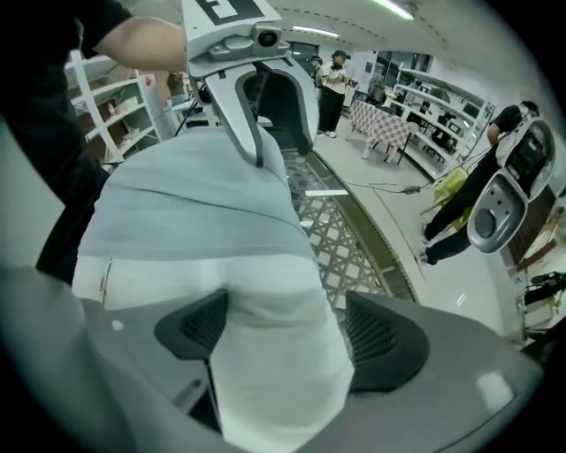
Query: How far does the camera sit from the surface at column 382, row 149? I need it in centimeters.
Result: 213.9 centimeters
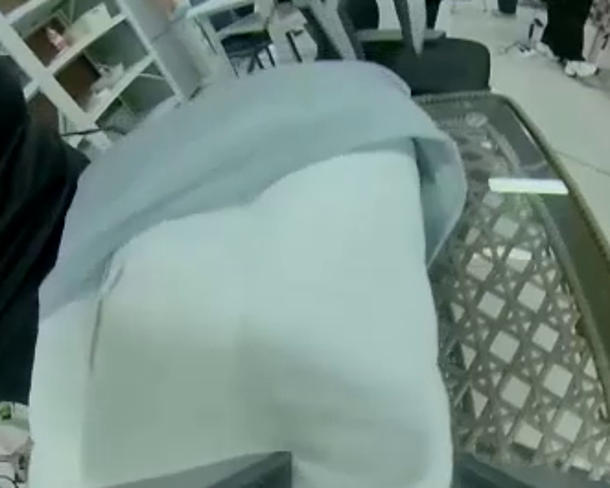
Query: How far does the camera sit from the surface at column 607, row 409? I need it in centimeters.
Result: 11.9 centimeters
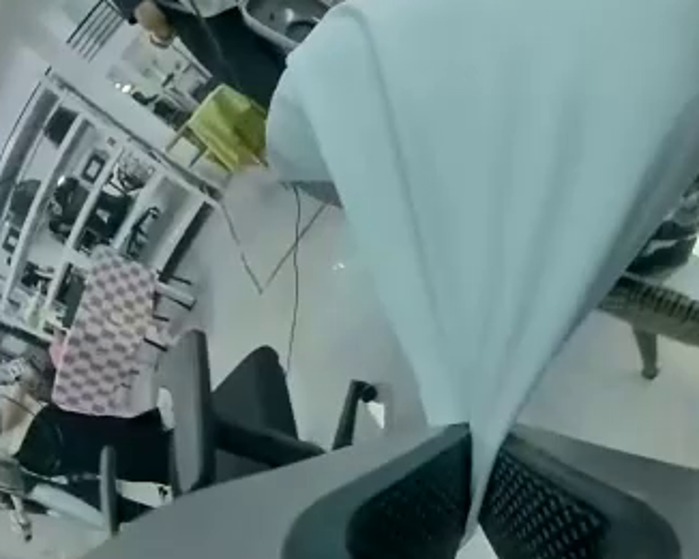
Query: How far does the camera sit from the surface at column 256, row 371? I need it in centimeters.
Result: 71.3 centimeters
